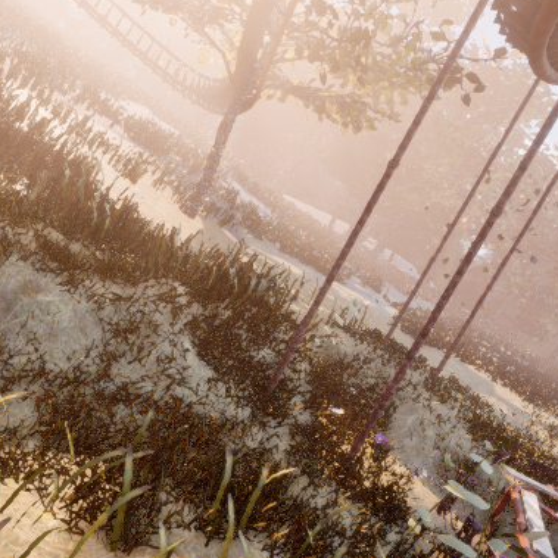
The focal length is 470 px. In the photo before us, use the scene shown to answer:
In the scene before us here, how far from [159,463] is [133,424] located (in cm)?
72

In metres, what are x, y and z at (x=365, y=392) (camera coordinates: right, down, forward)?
(2.53, 3.31, 13.89)

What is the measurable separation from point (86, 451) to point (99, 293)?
3.05 metres

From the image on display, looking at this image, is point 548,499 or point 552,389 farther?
point 552,389

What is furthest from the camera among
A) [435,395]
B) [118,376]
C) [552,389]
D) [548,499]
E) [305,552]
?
[552,389]

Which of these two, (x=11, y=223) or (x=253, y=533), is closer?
(x=253, y=533)

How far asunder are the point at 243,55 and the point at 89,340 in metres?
15.3

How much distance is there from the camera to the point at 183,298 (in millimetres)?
9549

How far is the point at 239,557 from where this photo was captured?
573 centimetres

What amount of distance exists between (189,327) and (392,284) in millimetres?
54361

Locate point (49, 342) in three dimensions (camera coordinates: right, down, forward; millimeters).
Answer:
(-3676, 1008, 7474)

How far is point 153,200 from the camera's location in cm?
2013

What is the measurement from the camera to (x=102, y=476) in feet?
19.3

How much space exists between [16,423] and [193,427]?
266cm

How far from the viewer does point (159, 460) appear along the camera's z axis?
21.2 ft

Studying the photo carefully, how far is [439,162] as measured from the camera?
6435cm

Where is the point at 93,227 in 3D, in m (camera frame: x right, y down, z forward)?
(-4.83, -1.34, 12.13)

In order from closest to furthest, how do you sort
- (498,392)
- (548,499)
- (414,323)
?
(548,499)
(498,392)
(414,323)

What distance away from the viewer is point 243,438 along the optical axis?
8.36m

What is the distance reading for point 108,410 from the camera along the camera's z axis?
7293 mm

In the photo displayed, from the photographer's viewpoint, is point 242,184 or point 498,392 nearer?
point 498,392

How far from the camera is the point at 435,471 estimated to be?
1224cm

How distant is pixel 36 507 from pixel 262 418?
4667 mm
